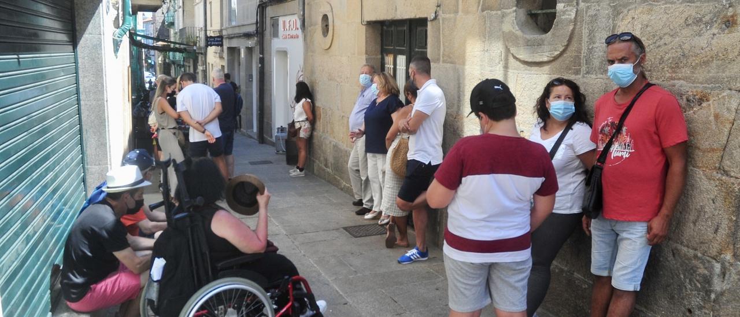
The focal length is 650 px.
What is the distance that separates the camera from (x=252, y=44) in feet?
50.3

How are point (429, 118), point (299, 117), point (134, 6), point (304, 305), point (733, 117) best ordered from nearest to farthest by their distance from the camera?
point (733, 117), point (304, 305), point (429, 118), point (299, 117), point (134, 6)

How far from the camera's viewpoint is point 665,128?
10.4 ft

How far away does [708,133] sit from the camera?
10.5ft

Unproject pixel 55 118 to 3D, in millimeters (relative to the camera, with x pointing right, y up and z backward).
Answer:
(-2644, 337, -5465)

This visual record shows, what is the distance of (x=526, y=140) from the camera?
304cm

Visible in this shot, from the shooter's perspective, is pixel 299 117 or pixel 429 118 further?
pixel 299 117

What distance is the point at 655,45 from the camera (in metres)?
3.50

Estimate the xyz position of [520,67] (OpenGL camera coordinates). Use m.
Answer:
(1.07, 0.65, -4.64)

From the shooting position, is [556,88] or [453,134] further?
[453,134]

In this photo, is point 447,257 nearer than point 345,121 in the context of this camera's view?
Yes

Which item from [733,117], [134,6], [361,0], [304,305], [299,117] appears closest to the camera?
[733,117]

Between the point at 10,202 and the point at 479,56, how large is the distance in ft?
11.4

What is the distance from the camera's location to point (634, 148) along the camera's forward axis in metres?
3.30

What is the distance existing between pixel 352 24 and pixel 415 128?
124 inches

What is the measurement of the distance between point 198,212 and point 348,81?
5.14 metres

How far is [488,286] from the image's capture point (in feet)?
10.7

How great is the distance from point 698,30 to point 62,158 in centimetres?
492

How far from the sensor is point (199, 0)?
25.0 meters

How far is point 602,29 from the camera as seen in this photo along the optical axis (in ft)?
12.7

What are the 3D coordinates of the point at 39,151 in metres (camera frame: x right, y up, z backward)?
(-2.42, 0.05, -4.75)

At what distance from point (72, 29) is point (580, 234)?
5.30 m

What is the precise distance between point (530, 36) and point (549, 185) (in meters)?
1.70
